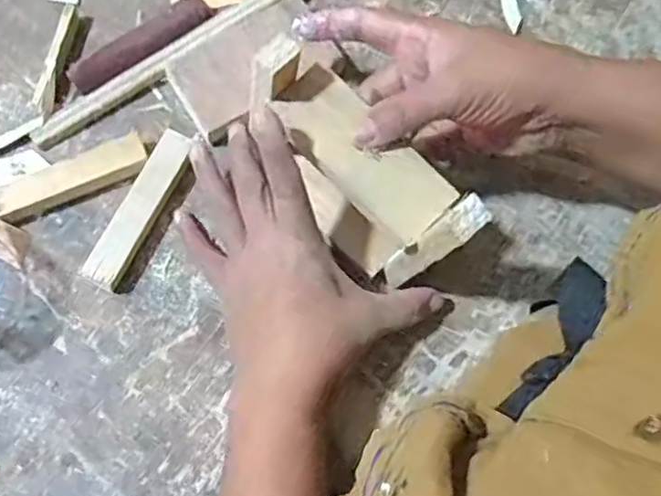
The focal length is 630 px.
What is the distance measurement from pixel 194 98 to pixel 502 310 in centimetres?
24.1

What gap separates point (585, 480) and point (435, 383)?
208 mm

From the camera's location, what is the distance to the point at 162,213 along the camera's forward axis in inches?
16.07

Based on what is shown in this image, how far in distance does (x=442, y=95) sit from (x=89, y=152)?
22.2 centimetres

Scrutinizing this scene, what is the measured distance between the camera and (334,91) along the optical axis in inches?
14.10

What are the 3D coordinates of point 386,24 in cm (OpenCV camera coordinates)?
(2.9, -12.3, 37.5)

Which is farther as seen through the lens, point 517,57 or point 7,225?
point 7,225

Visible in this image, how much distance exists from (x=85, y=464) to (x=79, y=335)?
0.261 ft

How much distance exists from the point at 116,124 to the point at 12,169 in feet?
0.248

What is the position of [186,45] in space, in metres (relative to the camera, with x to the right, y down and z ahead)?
(-0.098, -0.136, 0.431)

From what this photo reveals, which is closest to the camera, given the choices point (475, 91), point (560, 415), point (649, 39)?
point (560, 415)

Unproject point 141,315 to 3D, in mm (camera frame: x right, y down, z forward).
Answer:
(-120, 43, 388)

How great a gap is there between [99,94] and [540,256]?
1.007 feet

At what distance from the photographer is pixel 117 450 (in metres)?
0.361

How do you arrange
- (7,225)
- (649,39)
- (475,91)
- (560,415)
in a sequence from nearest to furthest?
(560,415)
(475,91)
(7,225)
(649,39)

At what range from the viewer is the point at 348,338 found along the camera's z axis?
360 mm

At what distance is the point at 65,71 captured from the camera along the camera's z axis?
1.348 feet

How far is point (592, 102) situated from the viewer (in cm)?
33.8

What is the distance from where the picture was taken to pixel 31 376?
0.368 m

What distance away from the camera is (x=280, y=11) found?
438 mm

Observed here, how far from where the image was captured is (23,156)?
15.99 inches

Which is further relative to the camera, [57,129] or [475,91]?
[57,129]
